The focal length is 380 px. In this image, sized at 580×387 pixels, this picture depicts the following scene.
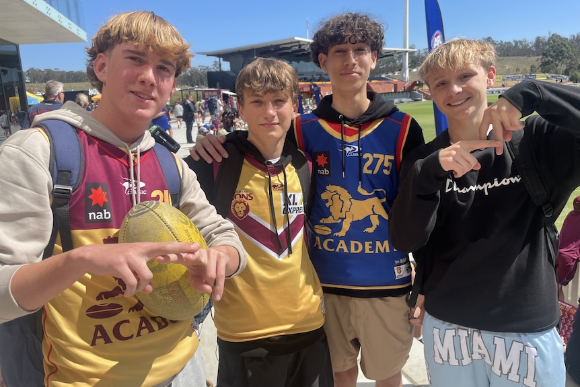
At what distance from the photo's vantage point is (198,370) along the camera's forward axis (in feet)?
5.59

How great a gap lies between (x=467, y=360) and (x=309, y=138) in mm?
1496

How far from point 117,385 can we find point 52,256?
0.56m

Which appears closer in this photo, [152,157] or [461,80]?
[152,157]

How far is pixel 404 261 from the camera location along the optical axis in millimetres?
2354

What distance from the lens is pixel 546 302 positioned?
1.74m

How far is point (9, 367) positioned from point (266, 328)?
1106 mm

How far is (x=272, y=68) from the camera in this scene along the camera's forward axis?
2.21 meters

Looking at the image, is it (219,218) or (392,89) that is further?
(392,89)

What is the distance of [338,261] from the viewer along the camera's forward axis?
2.32 m

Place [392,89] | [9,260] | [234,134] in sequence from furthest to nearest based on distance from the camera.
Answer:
1. [392,89]
2. [234,134]
3. [9,260]

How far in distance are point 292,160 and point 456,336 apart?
1263mm

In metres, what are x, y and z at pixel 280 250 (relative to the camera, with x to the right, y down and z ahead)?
(-0.05, 0.31, 2.09)

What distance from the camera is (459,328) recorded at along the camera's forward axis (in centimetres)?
184

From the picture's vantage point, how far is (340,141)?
237cm

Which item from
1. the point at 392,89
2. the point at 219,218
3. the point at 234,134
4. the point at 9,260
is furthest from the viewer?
the point at 392,89

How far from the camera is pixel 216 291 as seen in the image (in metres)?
1.33

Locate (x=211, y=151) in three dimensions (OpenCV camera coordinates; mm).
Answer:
(-447, -242, 2189)

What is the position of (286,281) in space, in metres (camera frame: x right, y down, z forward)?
(-0.02, 0.48, 2.07)

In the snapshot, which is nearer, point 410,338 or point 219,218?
point 219,218

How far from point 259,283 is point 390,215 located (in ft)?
2.52

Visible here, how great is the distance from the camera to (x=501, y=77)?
228ft

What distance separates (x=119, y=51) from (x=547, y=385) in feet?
7.46
